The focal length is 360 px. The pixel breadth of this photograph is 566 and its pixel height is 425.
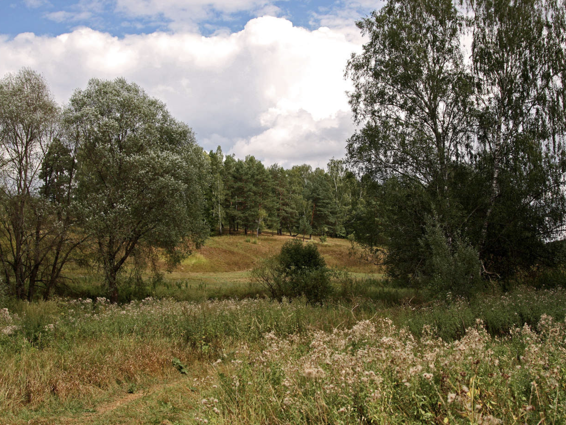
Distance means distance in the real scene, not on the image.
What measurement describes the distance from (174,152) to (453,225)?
14.8m

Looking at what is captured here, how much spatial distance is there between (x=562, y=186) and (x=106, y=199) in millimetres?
21221

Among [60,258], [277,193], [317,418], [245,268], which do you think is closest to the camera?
[317,418]

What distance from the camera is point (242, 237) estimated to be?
179ft

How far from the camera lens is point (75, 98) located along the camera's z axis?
1885cm

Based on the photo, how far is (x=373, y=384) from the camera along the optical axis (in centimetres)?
312

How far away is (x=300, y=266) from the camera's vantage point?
1899 centimetres

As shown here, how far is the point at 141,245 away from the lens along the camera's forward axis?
20.0 metres

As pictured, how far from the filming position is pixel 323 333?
5.03m

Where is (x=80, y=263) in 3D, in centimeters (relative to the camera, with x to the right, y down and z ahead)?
(-1147, 289, 2013)

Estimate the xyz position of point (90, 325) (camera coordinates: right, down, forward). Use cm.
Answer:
(-479, 279, 884)

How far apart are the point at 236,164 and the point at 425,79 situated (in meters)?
44.7

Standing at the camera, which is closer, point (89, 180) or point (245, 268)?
point (89, 180)

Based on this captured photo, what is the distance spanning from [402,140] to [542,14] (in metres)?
8.43

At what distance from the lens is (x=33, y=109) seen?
17269mm

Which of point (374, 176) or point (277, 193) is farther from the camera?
point (277, 193)

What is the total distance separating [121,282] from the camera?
21.3m

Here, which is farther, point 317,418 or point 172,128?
point 172,128

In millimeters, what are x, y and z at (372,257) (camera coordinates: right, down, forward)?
(5229, 2629, 20854)

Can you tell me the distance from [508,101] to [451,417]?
18.0m

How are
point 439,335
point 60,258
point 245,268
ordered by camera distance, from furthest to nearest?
point 245,268 → point 60,258 → point 439,335

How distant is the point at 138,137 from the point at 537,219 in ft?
64.7

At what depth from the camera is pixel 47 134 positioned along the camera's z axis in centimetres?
1779
